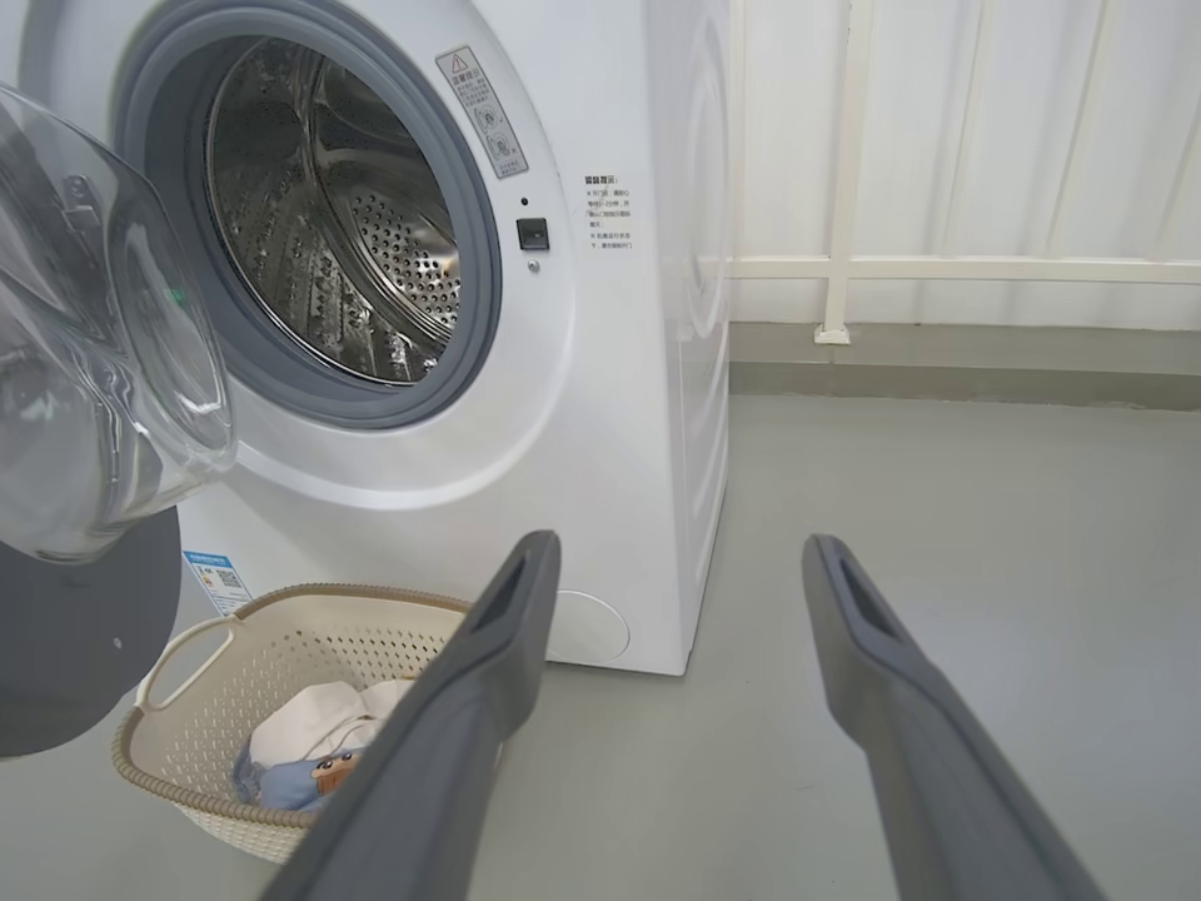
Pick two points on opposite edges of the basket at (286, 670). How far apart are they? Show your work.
Actual span ≈ 22.5 cm
Edges: (183, 811), (349, 585)
Span in pixels = √((349 − 183)² + (811 − 585)²) = 280 px
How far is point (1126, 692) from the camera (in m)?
0.57
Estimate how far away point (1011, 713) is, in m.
0.57
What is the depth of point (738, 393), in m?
1.22
